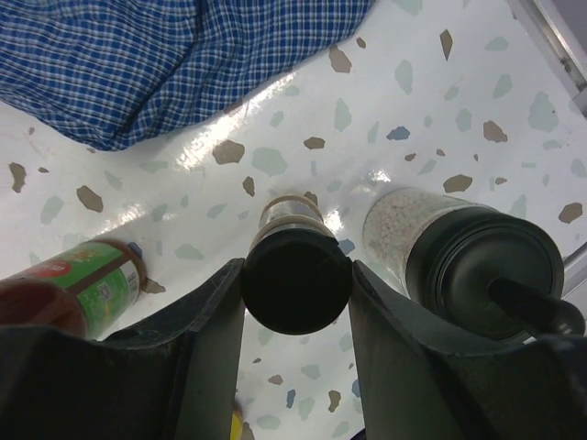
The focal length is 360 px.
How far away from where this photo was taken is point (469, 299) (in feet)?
0.502

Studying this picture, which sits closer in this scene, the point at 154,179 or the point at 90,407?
the point at 90,407

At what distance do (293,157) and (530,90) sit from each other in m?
0.171

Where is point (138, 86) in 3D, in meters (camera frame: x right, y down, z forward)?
(-0.088, -0.075, 0.194)

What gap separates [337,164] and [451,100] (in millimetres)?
89

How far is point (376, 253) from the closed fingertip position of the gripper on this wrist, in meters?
0.093

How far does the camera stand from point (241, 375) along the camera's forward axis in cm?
27.2

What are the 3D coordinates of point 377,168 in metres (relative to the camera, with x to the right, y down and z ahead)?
(0.053, -0.040, 0.250)

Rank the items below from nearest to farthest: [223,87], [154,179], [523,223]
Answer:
[523,223], [223,87], [154,179]

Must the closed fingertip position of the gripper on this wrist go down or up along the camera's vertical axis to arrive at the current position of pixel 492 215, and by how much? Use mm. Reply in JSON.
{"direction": "up", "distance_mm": 22}

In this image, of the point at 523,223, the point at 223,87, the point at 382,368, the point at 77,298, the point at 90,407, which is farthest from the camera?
the point at 223,87

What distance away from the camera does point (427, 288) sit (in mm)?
157

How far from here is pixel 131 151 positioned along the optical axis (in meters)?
0.237

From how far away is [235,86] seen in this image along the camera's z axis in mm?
220

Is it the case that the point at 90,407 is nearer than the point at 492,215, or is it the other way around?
the point at 90,407

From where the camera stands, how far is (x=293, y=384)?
0.276m

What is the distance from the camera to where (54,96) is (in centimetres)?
18.6

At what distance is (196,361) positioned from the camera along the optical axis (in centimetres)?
7.7

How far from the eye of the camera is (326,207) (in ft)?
0.827

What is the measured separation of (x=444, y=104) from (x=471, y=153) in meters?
0.040

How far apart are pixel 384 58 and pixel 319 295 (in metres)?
0.177

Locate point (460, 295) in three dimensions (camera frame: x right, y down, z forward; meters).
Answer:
(0.068, 0.030, 0.153)

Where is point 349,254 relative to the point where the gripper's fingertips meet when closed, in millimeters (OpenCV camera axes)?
(37, 3, 110)

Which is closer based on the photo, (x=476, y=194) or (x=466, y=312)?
(x=466, y=312)

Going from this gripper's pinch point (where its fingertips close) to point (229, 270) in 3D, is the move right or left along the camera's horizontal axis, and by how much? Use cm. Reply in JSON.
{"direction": "left", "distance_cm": 2.4}

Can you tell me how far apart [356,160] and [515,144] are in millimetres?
115

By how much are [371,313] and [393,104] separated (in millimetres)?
182
